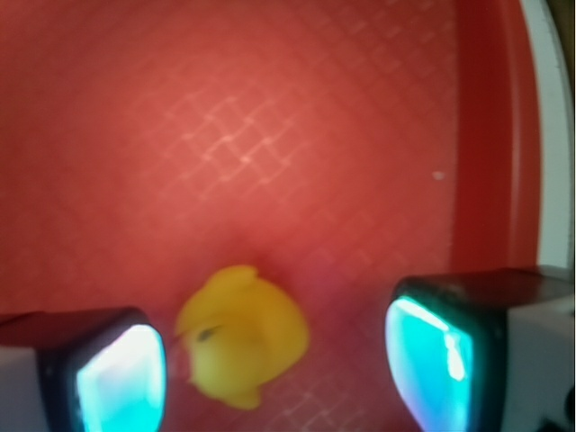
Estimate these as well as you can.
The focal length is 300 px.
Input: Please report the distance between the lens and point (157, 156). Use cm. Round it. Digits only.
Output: 9
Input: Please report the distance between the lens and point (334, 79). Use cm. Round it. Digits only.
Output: 10
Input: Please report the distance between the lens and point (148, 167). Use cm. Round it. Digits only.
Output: 9
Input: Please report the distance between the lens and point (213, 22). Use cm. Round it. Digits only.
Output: 9
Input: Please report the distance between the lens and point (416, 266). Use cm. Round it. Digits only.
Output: 10
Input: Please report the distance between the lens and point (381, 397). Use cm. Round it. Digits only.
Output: 10
